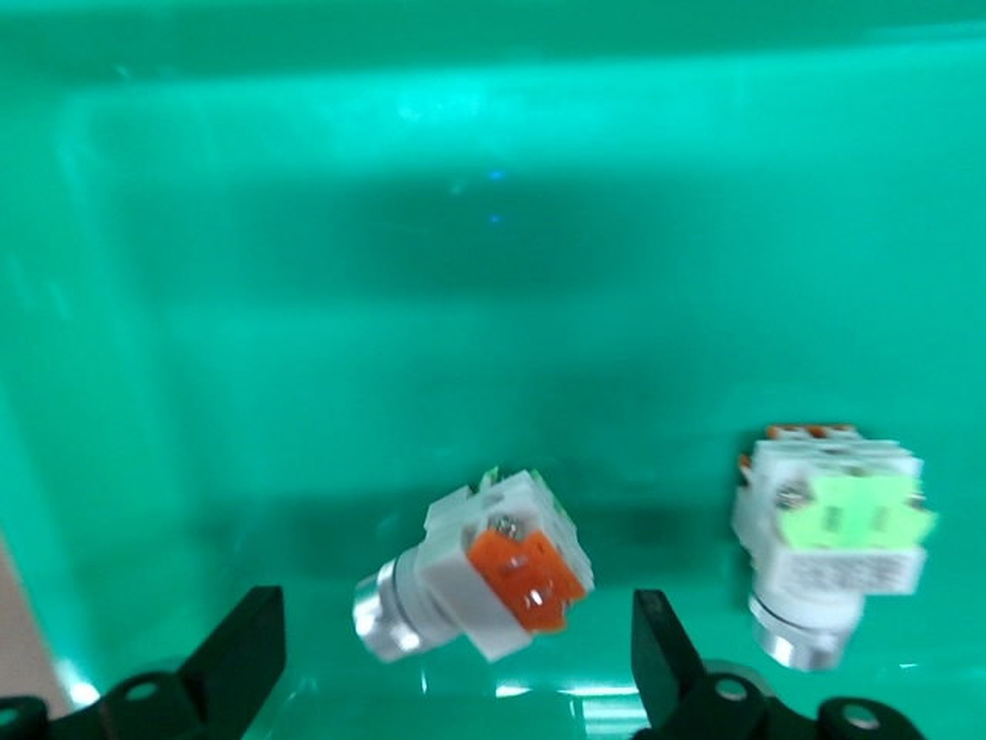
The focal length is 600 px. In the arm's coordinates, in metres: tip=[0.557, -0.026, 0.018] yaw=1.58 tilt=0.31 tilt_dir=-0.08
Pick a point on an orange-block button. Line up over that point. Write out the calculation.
Orange-block button: pixel (479, 574)
Where the gripper would land: (460, 602)
Gap right in the picture ≈ 0.006 m
Gap up in the picture ≈ 0.016 m
Picture right, in the arm's axes = (cos(yaw), sin(yaw)) = (cos(1.58), sin(1.58)) = (-0.009, 1.000)
Picture up, in the arm's axes = (-sin(yaw), cos(yaw)) = (-1.000, -0.009)
Move = gap right · picture right + gap up · picture up = 0.006 · (-0.009, 1.000) + 0.016 · (-1.000, -0.009) = (-0.016, 0.006) m
New position = tip + move = (0.557, -0.026) + (-0.016, 0.006) = (0.541, -0.020) m
Distance to move = √((-0.016)² + 0.006²) = 0.017 m
Already lined up (within 0.02 m)? 0.017 < 0.02, so yes
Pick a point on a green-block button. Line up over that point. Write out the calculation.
Green-block button: pixel (834, 541)
Where the gripper would land: (460, 602)
Gap right in the picture ≈ 0.095 m
Gap up in the picture ≈ 0.024 m
Picture right, in the arm's axes = (cos(yaw), sin(yaw)) = (cos(1.58), sin(1.58)) = (-0.009, 1.000)
Picture up, in the arm's axes = (-sin(yaw), cos(yaw)) = (-1.000, -0.009)
Move = gap right · picture right + gap up · picture up = 0.095 · (-0.009, 1.000) + 0.024 · (-1.000, -0.009) = (-0.025, 0.095) m
New position = tip + move = (0.557, -0.026) + (-0.025, 0.095) = (0.532, 0.069) m
Distance to move = √((-0.025)² + 0.095²) = 0.098 m
Already lined up (within 0.02 m)? 0.098 ≥ 0.02, so no
